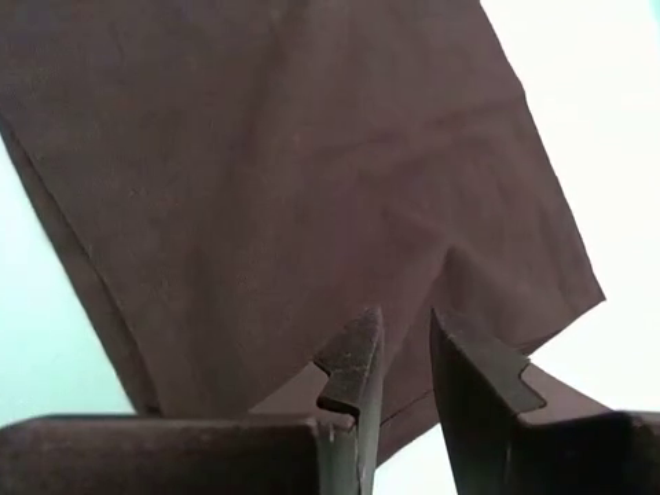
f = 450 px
How far away is the cloth at (279, 157) from the hand's fingertips? Answer: 0.10 metres
